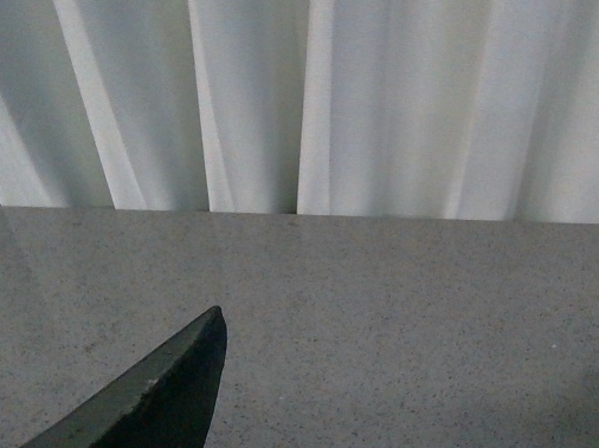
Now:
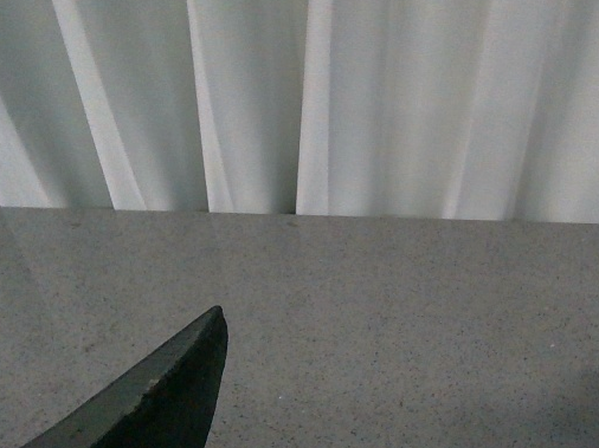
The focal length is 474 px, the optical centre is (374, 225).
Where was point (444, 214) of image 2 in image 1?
[446, 214]
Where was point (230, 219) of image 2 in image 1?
[230, 218]
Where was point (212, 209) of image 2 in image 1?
[213, 209]
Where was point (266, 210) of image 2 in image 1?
[267, 210]
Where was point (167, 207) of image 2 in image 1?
[168, 206]
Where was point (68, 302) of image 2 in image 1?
[68, 301]
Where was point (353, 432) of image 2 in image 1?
[354, 432]
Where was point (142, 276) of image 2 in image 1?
[143, 275]
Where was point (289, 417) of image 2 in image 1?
[290, 418]
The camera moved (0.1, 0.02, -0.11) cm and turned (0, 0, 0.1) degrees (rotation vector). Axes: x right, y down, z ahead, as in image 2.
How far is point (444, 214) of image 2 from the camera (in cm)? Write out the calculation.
Match in image 1: (446, 214)
Lens distortion: small
Without the rotation = (446, 214) rotated by (0, 0, -0.1) degrees = (446, 214)
Disparity in x = 446 - 444 = 2 px, too small to triangulate
Depth ≈ 68.6 cm
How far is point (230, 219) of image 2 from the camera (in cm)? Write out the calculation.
Match in image 1: (230, 218)
Lens distortion: small
Without the rotation = (230, 218) rotated by (0, 0, -0.1) degrees = (230, 218)
Disparity in y = 218 - 219 = -1 px, too small to triangulate
Depth ≈ 66.8 cm
